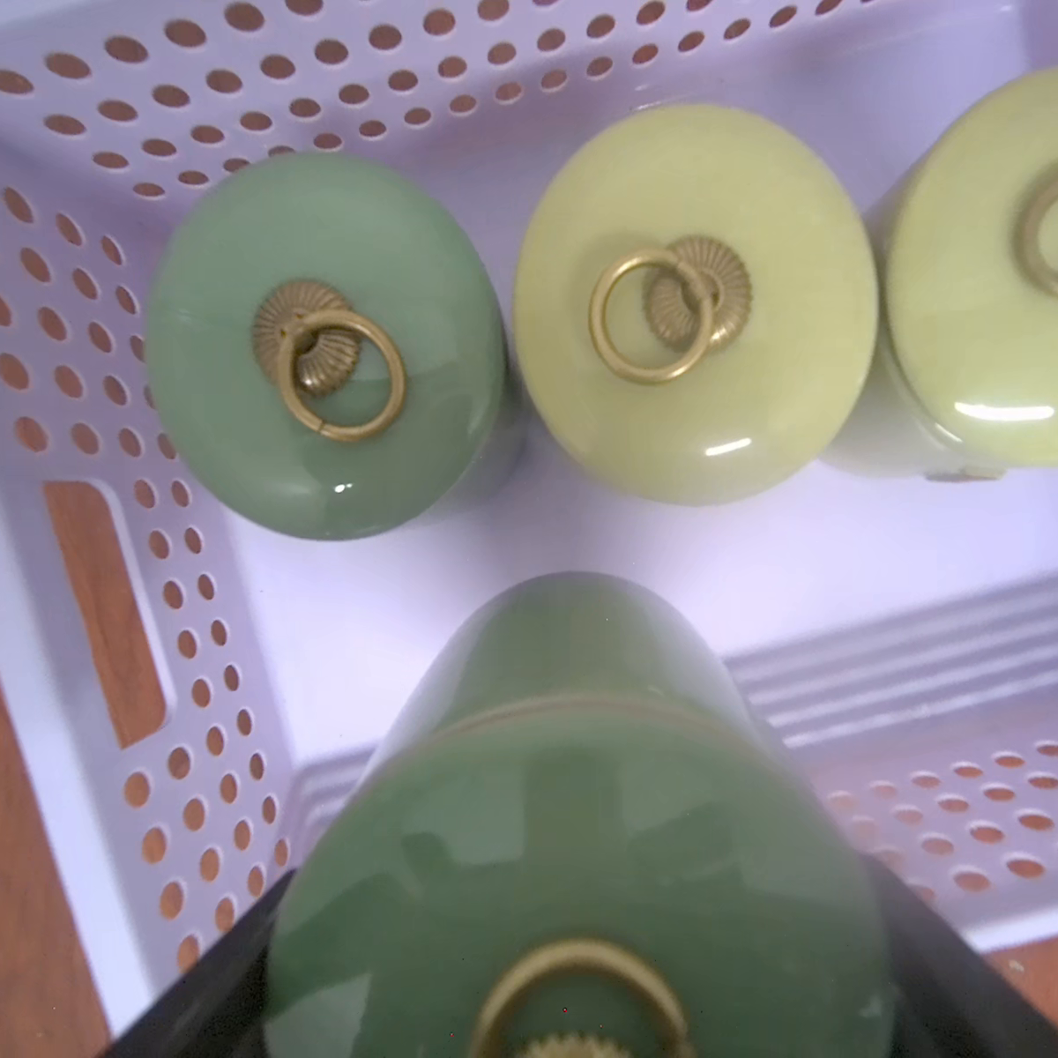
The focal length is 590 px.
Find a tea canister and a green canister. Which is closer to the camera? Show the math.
Tea canister: pixel (696, 270), depth ≈ 12.0 cm
Green canister: pixel (577, 879), depth ≈ 6.5 cm
Comparison: 6.5 < 12.0
Answer: green canister
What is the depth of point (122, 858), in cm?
15.1
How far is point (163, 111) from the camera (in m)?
0.16
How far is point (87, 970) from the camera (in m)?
0.23
